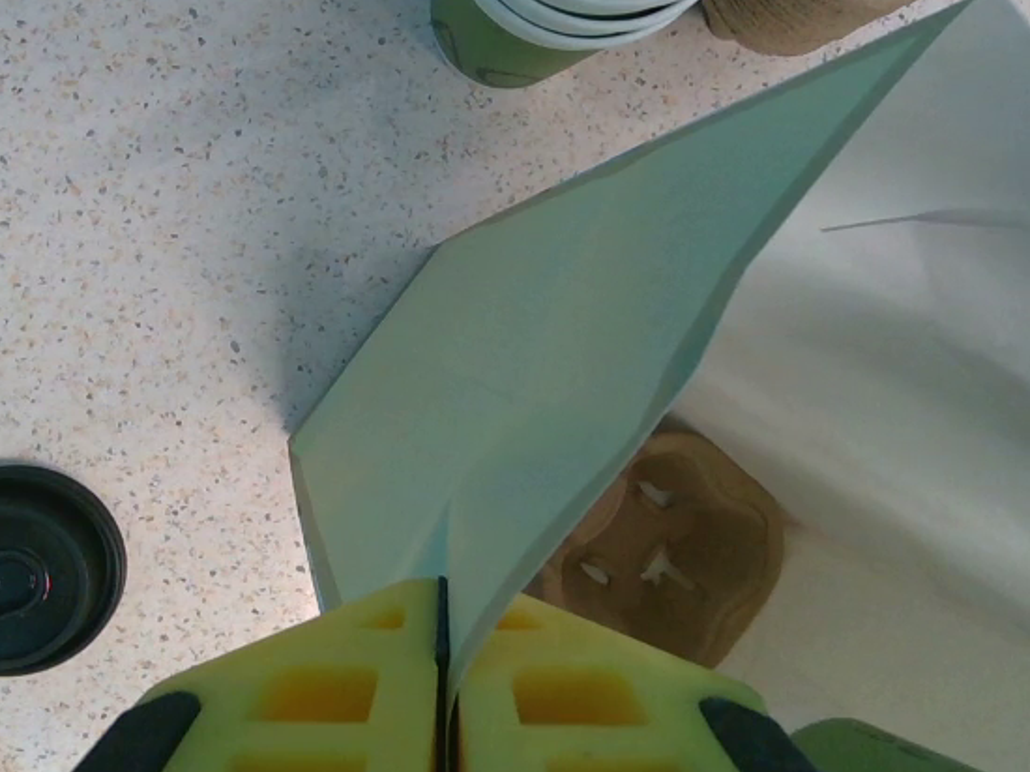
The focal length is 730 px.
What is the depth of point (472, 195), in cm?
33.1
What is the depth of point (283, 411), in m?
0.325
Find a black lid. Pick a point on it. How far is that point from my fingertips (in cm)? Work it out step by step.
Where the fingertips would meet: pixel (448, 617), depth: about 9.3 cm
Black lid: pixel (12, 557), depth: about 29.6 cm
Ahead = object depth - fingertip depth = 29.6 - 9.3 = 20.3 cm
Right of the fingertips: about -17.6 cm
Down from the fingertips: about 5.1 cm
Straight-line distance = sqrt(ahead^2 + right^2 + down^2) = sqrt(20.3^2 + (-17.6)^2 + 5.1^2) = 27.3 cm
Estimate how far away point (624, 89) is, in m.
0.339
